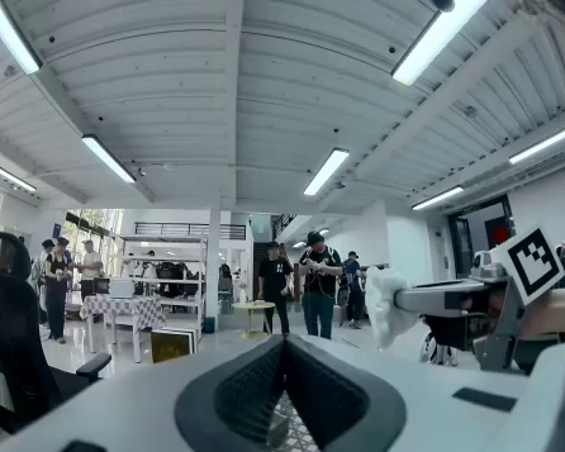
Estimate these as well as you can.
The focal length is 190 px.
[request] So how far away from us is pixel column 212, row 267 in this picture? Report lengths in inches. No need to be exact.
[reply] 147 inches.
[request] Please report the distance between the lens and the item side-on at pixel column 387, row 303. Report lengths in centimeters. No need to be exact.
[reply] 19 centimeters.
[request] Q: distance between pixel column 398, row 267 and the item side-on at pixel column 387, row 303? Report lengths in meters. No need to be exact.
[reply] 4.29 meters.
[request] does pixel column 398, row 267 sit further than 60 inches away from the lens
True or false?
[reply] True.
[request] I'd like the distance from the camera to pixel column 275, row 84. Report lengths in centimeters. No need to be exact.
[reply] 169 centimeters.
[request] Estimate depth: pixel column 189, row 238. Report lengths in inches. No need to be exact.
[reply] 137 inches.
